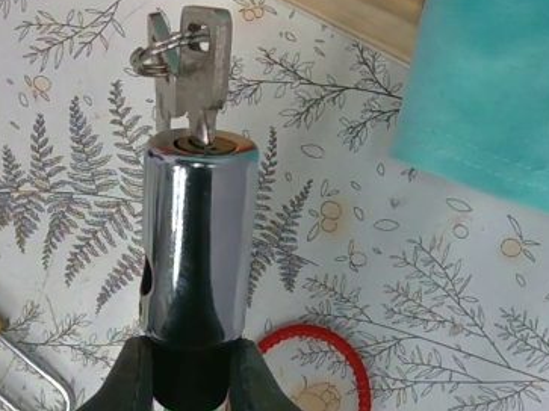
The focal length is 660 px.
**Quick check: width of the chrome cylinder at <198, 180>, in cm?**
around 2.1 centimetres

**How far away does the chrome cylinder at <198, 180> sit from the point where this was shot, in cm?**
around 12.6 centimetres

**What's the end-to-end length of the chrome cylinder at <198, 180>, in cm?**
around 4.0 centimetres

